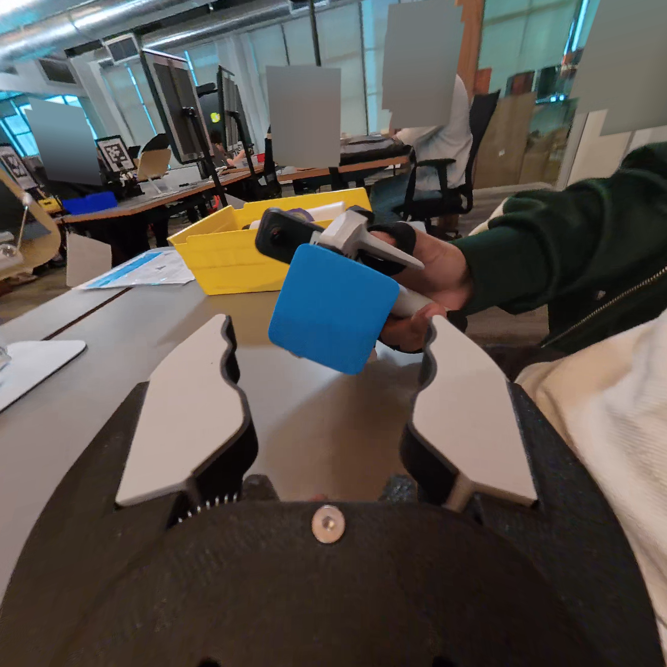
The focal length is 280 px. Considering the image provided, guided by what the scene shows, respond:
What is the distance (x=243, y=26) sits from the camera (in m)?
4.929

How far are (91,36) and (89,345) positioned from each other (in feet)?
22.907

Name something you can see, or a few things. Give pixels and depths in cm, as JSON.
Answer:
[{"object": "yellow bin", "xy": [231, 249], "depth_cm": 40.7}]

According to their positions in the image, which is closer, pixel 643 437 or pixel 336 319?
pixel 336 319

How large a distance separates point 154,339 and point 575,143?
4.195m

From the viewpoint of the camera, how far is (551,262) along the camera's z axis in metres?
0.269

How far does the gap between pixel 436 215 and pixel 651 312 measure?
196.7 centimetres

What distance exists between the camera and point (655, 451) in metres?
0.150

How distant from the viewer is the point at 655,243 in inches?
9.71

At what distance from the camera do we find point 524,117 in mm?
3267

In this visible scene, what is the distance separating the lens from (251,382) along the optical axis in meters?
0.285

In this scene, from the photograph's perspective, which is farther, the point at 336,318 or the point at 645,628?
the point at 336,318

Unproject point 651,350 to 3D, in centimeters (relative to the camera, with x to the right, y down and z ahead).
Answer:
(20.6, 1.1, 18.1)

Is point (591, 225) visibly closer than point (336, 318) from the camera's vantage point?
No

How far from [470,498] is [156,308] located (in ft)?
1.736

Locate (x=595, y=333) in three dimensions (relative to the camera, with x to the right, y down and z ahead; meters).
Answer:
(0.277, 0.000, 0.296)

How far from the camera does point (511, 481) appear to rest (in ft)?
0.198

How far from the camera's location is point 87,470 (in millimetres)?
62
